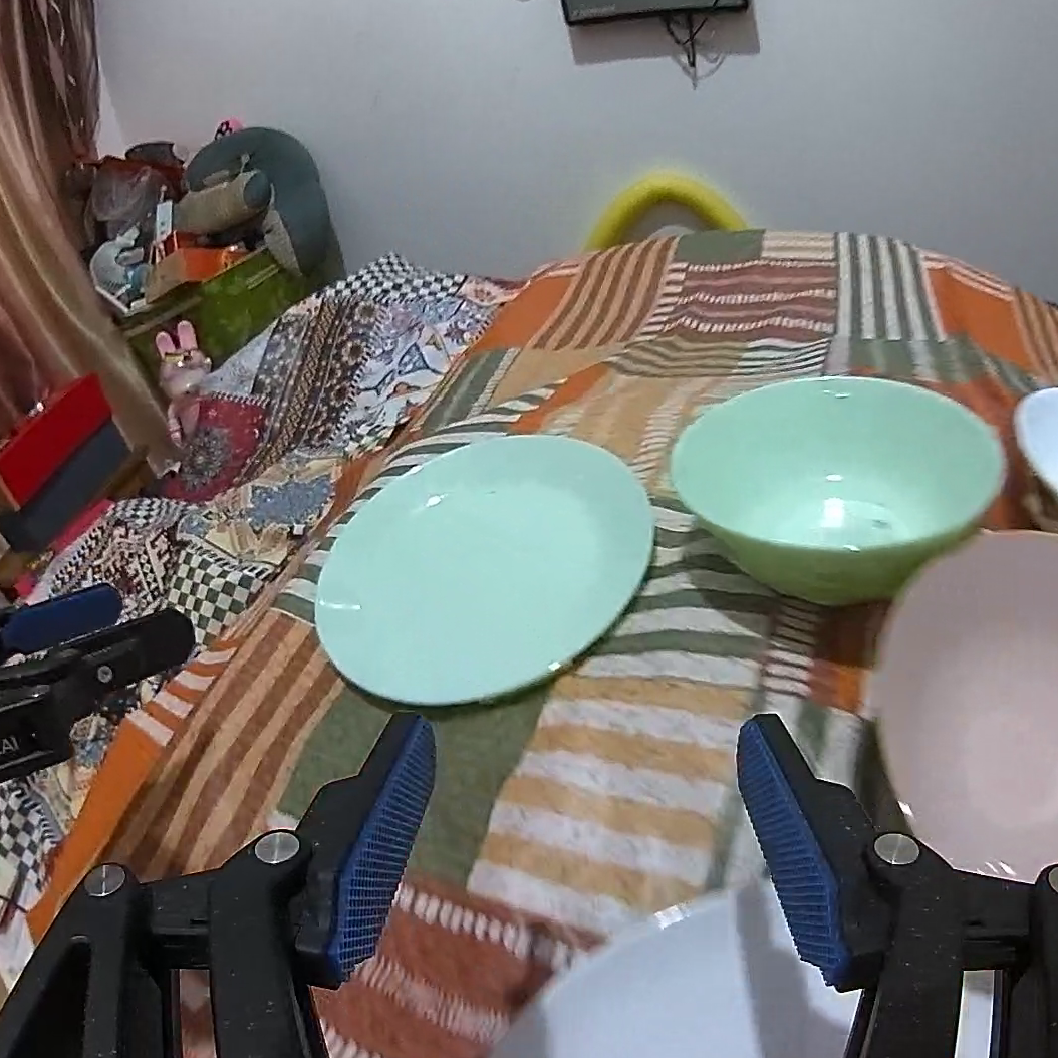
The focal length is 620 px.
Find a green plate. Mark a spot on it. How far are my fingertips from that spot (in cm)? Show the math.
Where the fingertips would meet: pixel (586, 749), depth ~ 12.9 cm
Green plate: pixel (501, 556), depth ~ 32.5 cm
Forward = object depth - fingertip depth = 32.5 - 12.9 = 19.6 cm
Right of the fingertips ~ -4.3 cm
Down from the fingertips ~ -4.8 cm
Total distance = sqrt(forward**2 + right**2 + down**2) = sqrt(19.6**2 + (-4.3)**2 + (-4.8)**2) = 20.6 cm
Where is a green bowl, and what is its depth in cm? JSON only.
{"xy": [830, 488], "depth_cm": 28.2}
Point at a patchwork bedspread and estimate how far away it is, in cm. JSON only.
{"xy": [585, 805], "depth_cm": 21.1}
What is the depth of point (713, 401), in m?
0.375
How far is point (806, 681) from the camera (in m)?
0.218
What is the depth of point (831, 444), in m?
0.283
